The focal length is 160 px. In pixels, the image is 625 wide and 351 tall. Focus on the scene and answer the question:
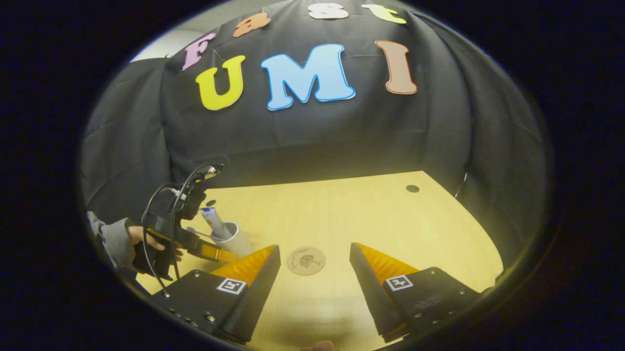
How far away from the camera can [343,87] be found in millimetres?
476

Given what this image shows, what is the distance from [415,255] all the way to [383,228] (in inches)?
4.78

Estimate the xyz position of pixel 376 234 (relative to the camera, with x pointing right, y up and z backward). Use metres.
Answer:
(0.154, -0.154, -0.341)

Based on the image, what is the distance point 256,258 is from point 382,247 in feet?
0.970

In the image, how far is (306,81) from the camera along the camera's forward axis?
499 millimetres

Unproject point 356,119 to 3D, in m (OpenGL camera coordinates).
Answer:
(0.163, 0.255, -0.535)

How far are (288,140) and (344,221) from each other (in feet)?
1.419

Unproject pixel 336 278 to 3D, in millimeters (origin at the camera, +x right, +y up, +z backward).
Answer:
(46, -220, -248)

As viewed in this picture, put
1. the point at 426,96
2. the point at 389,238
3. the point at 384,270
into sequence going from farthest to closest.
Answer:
the point at 426,96, the point at 389,238, the point at 384,270

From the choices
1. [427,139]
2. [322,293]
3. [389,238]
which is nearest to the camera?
[322,293]

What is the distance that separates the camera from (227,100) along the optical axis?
59.3cm

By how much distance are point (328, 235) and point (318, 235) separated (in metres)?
0.025

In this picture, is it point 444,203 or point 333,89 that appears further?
point 333,89

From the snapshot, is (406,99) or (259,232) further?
(406,99)

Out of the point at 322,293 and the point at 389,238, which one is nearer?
the point at 322,293

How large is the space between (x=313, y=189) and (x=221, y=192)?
462 mm

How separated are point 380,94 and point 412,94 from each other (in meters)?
0.139

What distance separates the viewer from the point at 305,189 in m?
0.607

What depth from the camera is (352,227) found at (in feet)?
1.245

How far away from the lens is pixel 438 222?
313 millimetres

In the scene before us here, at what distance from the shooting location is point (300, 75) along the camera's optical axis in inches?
19.40

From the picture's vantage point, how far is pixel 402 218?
0.370 metres

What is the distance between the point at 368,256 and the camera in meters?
0.113
